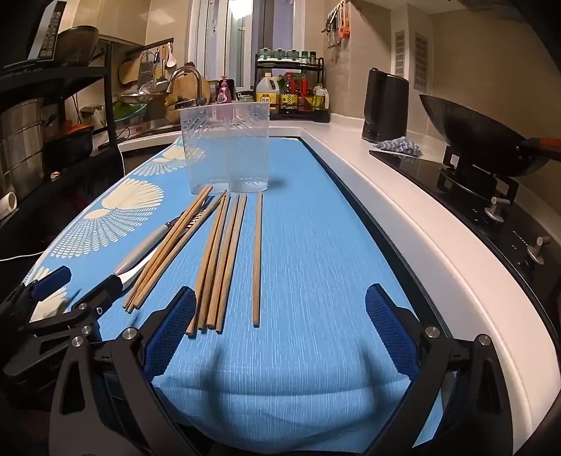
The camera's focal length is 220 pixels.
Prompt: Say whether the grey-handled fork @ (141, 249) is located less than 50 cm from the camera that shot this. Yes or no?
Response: yes

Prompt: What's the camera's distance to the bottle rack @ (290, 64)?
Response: Its depth is about 95.9 cm.

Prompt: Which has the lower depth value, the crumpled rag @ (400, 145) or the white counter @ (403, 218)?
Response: It's the white counter.

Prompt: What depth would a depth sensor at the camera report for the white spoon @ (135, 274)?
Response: The depth is 18.3 cm.

